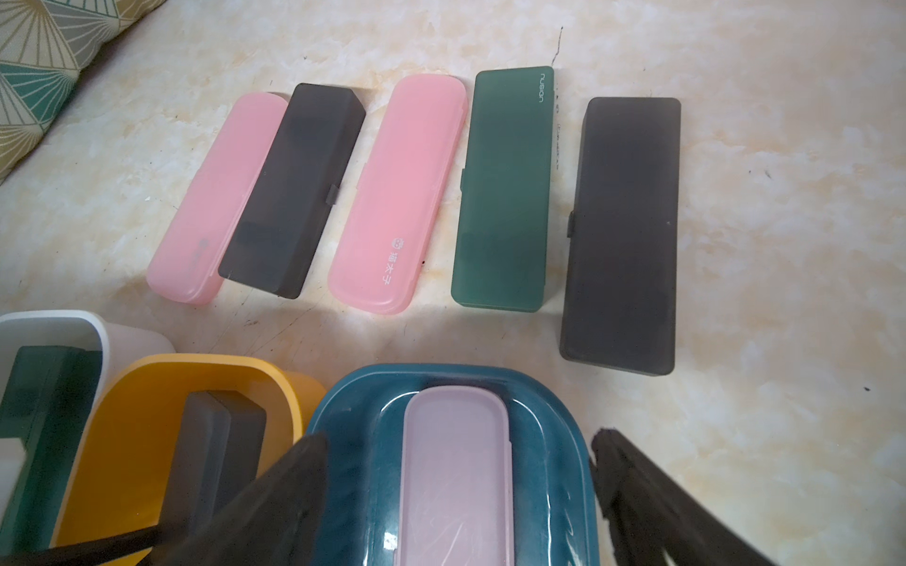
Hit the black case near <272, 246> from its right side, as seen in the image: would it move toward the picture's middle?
no
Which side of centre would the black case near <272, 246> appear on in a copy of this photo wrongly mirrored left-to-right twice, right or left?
left
